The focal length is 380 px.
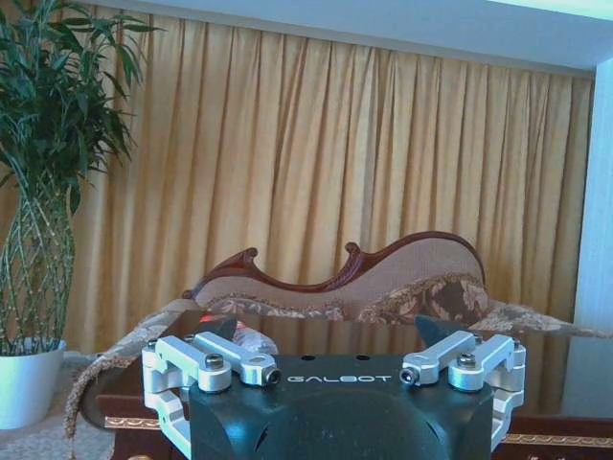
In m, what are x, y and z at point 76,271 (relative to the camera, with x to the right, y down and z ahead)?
(-1.495, 0.238, 2.415)

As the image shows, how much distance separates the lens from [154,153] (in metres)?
2.495

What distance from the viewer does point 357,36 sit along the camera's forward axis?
2.554 metres

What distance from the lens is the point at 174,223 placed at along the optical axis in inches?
99.49

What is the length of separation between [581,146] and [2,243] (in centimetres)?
408.2

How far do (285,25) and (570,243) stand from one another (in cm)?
263.6

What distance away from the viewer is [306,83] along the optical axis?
261.9 centimetres

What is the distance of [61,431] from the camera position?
1.712m

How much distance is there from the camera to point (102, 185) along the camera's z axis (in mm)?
2442

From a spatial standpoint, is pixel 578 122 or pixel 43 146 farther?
pixel 578 122

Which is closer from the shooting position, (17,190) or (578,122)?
(17,190)

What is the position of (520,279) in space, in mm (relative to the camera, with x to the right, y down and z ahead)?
(1559, 327, 2756)

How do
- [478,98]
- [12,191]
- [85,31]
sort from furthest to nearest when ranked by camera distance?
[478,98] > [12,191] > [85,31]

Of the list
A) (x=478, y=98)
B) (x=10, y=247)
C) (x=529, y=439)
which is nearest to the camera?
(x=529, y=439)

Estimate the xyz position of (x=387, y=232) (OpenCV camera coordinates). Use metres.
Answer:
(0.569, -0.017, 2.714)

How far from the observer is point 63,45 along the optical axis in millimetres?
1891

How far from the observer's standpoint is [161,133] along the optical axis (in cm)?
249.8

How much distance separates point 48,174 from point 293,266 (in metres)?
1.499

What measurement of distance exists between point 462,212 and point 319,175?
109.0 centimetres

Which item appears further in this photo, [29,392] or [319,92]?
[319,92]

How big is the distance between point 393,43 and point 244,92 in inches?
42.58

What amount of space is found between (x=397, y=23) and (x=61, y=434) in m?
2.764

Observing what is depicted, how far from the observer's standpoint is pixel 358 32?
7.817 ft
